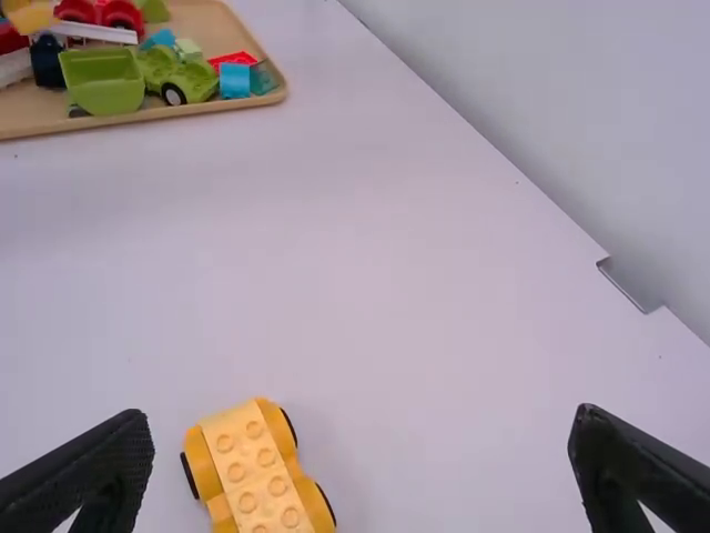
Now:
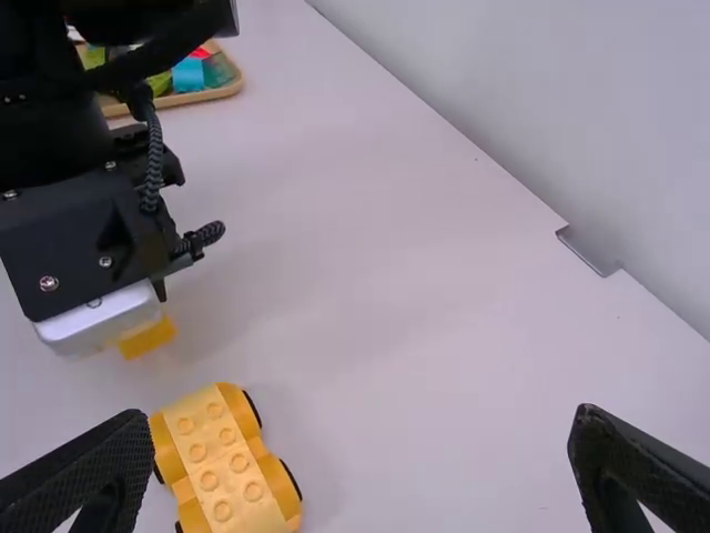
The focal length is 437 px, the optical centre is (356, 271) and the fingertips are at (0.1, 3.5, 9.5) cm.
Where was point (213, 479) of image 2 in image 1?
[251, 502]
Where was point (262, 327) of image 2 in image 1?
[297, 342]
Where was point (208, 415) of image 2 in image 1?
[247, 434]
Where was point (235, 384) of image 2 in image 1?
[274, 402]
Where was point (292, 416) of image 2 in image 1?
[326, 437]
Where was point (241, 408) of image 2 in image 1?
[279, 426]
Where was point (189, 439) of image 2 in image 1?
[228, 457]
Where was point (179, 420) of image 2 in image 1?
[219, 436]
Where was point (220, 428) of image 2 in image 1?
[259, 447]
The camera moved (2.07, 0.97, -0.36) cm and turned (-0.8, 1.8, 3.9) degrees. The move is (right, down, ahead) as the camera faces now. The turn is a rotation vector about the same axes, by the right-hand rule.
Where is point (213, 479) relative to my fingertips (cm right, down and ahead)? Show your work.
In image 1: (251, 502)
Lens distortion: small
Corrected for the turn = (251, 502) rotated by (0.8, -1.8, -3.9) degrees = (253, 503)
Parallax in x = 253 - 213 = 40 px
Pixels from centre = 253 - 356 = -103 px
Depth = (focal length × move right - pixels from centre × move ahead) / parallax = (437 × 2.07 - (-103) × (-0.36)) / 40 = (904.59 - 37.08) / 40 = 867.51 / 40 = 21.7 cm
Right of the camera ≈ -7.2 cm
Down from the camera ≈ 10.5 cm
From the fingertips = (right, down, depth) - fingertips = (-7.2, 10.5, 21.7) - (0.1, 3.5, 9.5) = (-7.3, 7.0, 12.2) cm
Between the fingers? no
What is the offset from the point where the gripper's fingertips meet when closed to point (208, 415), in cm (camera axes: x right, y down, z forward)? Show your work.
In image 1: (247, 434)
Lens distortion: small
Corrected for the turn = (247, 434) rotated by (0.8, -1.8, -3.9) degrees = (244, 436)
Parallax in x = 244 - 208 = 36 px
Pixels from centre = 244 - 356 = -112 px
Depth = (focal length × move right - pixels from centre × move ahead) / parallax = (437 × 2.07 - (-112) × (-0.36)) / 36 = (904.59 - 40.32) / 36 = 864.27 / 36 = 24.0 cm
Right of the camera = (x - centre x) × depth / focal length = (208 - 356) × 24.0 / 437 = -8.1 cm
Down from the camera = (y - centre y) × depth / focal length = (415 - 271) × 24.0 / 437 = 7.9 cm
From the fingertips = (right, down, depth) - fingertips = (-8.1, 7.9, 24.0) - (0.1, 3.5, 9.5) = (-8.2, 4.4, 14.5) cm
Between the fingers? no
